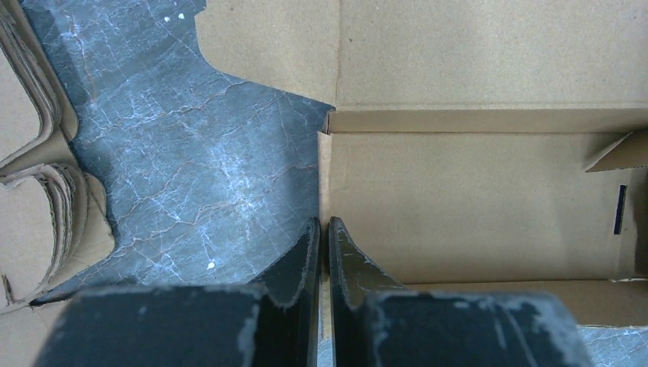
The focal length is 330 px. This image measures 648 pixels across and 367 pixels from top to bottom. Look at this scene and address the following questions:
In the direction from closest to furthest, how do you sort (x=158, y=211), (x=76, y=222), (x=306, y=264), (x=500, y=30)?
(x=306, y=264) → (x=500, y=30) → (x=76, y=222) → (x=158, y=211)

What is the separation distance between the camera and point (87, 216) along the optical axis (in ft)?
0.54

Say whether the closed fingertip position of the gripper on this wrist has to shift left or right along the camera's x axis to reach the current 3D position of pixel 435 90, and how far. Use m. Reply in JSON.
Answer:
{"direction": "right", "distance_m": 0.043}

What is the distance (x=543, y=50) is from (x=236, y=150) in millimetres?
145

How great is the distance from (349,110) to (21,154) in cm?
15.2

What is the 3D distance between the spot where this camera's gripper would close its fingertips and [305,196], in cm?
3.8

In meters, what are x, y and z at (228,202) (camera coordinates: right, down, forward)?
(-0.055, 0.010, 0.181)

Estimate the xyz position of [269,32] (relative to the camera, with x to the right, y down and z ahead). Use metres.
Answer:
(-0.023, -0.058, 0.125)

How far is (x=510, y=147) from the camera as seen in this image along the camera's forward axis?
0.594 feet

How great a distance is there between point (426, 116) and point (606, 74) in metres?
0.07

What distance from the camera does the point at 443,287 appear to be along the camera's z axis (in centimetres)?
19.0

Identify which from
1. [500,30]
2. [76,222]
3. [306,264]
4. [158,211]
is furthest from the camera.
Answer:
[158,211]

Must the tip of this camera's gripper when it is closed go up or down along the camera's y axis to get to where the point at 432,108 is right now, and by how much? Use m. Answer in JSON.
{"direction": "up", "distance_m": 0.048}

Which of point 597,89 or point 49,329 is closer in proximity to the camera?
point 597,89

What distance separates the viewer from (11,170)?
0.16 meters

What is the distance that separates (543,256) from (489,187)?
55 millimetres

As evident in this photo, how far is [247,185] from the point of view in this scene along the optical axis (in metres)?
0.18

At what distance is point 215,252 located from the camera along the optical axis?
18.4 cm

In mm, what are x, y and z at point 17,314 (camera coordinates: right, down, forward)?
(-167, 70, 176)

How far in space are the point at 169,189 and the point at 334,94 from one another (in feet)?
0.35

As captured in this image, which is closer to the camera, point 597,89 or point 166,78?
point 597,89

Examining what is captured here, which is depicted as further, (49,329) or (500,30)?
(49,329)

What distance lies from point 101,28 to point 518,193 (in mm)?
237

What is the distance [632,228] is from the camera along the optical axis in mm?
191

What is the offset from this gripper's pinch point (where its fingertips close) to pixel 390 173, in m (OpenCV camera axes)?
(0.036, -0.025, 0.032)

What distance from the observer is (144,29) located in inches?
6.49

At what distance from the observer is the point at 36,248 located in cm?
14.8
